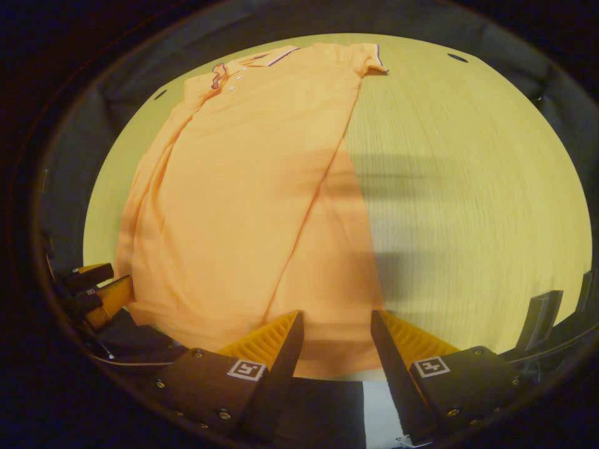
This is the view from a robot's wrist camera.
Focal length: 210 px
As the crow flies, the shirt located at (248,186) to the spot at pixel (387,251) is 13.2 centimetres.
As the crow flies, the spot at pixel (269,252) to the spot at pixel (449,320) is 15.9 centimetres.
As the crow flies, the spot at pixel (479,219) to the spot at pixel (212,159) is 26.8 centimetres.
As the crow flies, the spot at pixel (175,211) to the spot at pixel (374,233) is 20.5 centimetres.
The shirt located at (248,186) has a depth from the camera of 17.4 centimetres.
